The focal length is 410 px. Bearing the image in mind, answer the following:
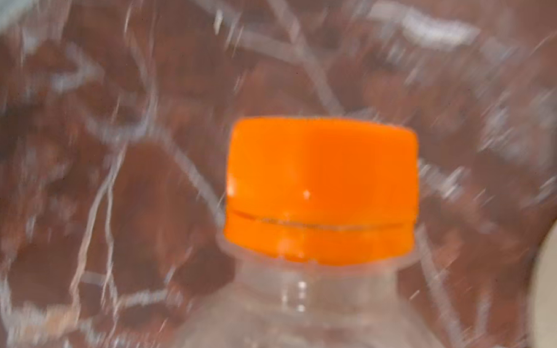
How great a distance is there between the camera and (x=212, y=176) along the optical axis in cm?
26.5

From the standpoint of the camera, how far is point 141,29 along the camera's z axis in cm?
28.8

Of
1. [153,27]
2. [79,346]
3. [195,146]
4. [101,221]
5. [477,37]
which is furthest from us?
[477,37]

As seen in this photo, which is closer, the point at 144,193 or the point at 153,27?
the point at 144,193

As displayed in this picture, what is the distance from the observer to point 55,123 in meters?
0.261

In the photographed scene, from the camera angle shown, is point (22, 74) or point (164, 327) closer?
point (164, 327)

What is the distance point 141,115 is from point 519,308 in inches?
10.92

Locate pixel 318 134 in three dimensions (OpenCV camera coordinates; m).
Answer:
(0.007, -0.006, 0.068)

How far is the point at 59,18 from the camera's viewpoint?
282mm

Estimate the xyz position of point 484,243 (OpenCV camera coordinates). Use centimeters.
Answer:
(14.4, 4.5, 27.8)

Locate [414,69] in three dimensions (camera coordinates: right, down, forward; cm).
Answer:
(10.3, -7.3, 31.2)

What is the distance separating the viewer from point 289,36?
0.997 feet

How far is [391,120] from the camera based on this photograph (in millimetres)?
296

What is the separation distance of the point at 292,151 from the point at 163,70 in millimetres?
235

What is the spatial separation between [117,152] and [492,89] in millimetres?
276

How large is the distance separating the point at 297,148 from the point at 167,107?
22.2 centimetres

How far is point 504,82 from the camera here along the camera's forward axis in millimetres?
320

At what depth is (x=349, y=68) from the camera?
304 millimetres

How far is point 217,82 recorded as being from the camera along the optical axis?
0.285 m

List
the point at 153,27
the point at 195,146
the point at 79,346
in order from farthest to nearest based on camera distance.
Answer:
the point at 153,27, the point at 195,146, the point at 79,346

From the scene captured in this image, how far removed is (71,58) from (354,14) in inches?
7.86

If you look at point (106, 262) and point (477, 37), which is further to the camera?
point (477, 37)

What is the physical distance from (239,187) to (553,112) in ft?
1.102
